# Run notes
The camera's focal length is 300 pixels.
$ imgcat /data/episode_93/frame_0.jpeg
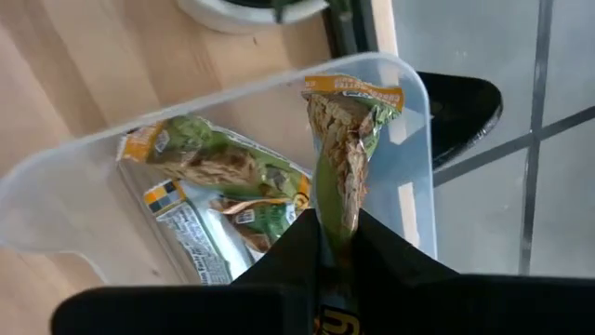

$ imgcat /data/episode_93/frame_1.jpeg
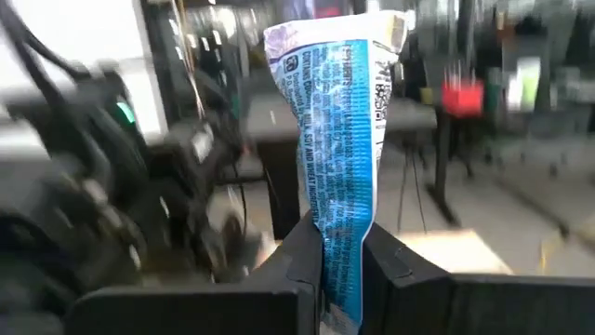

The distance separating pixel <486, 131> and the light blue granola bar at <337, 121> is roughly 341 cm.
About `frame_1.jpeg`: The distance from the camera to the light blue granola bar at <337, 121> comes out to 8 cm.
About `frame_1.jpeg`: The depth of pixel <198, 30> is 307 cm.
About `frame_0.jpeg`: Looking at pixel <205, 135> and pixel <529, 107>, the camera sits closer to pixel <205, 135>.
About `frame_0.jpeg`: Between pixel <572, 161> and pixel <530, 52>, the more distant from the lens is pixel <572, 161>.
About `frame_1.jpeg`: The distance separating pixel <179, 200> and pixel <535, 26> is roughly 362 cm.
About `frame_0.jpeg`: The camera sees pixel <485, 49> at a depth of 115 cm.
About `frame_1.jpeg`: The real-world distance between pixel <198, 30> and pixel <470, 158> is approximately 310 cm.
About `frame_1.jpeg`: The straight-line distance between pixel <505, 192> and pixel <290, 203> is 233 cm.
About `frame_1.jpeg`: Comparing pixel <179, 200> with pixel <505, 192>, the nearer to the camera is pixel <179, 200>.
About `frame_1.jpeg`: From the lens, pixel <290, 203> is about 75 cm away.
